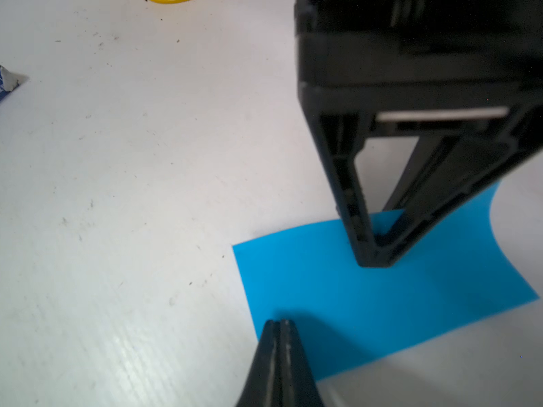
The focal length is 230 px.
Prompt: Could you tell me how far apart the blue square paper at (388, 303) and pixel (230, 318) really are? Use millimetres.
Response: approx. 72 millimeters

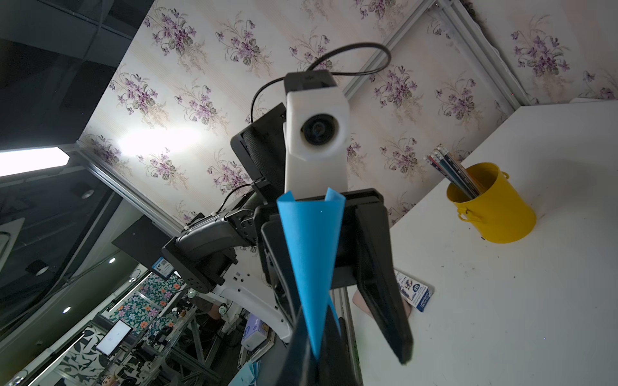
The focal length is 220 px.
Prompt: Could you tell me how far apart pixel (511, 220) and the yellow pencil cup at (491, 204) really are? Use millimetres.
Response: approx. 51 millimeters

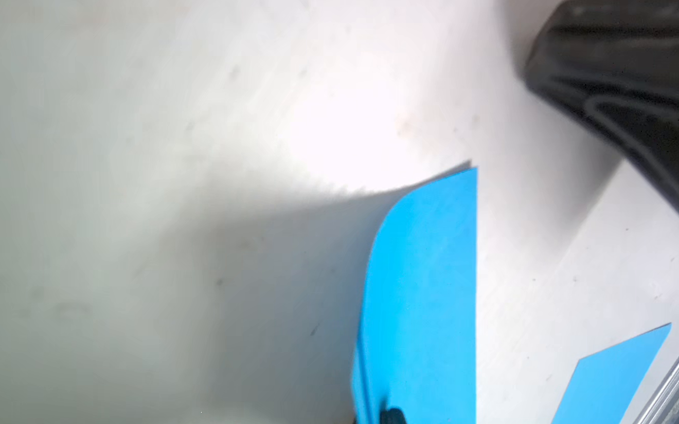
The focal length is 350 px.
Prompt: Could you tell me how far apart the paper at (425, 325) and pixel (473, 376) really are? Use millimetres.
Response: approx. 38 millimeters

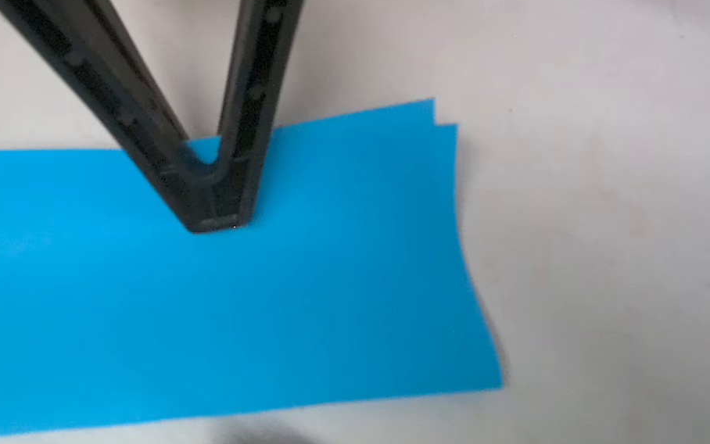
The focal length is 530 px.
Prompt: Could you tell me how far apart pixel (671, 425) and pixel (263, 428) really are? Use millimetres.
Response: approx. 79 millimeters

